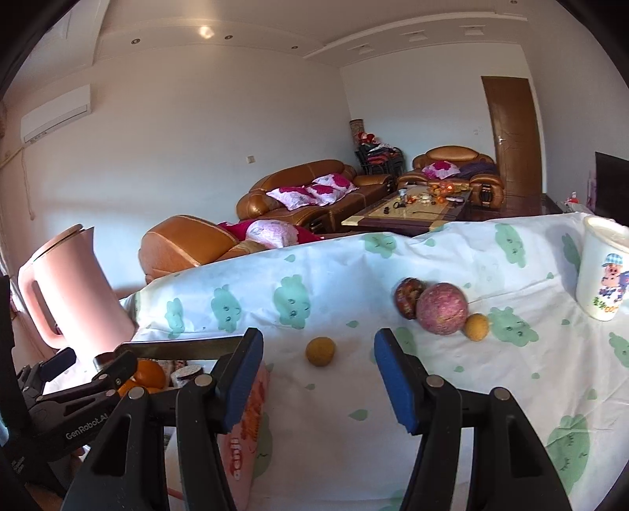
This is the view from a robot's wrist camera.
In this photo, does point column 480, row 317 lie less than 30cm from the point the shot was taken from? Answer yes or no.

yes

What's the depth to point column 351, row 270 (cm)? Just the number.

26.7

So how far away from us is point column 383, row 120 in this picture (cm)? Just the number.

362.5

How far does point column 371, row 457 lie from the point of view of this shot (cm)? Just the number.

12.1

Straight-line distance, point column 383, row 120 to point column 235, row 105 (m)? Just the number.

2.666

